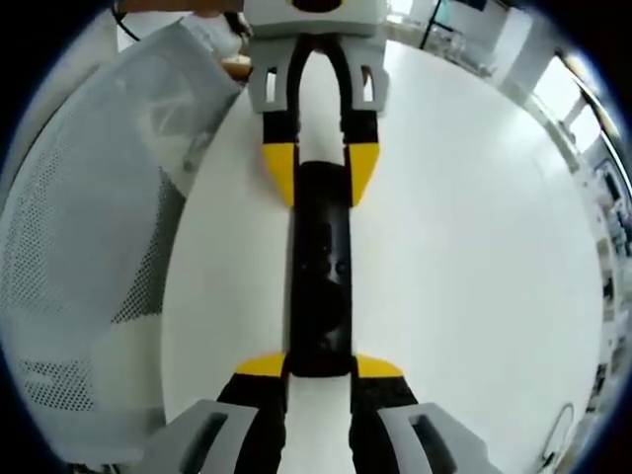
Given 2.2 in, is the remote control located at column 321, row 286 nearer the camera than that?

no

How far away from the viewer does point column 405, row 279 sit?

5.5 in

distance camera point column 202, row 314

4.9 in

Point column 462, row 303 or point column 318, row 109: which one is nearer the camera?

point column 462, row 303

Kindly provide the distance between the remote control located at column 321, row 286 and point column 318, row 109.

7.6 in

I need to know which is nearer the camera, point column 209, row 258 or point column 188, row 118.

point column 209, row 258

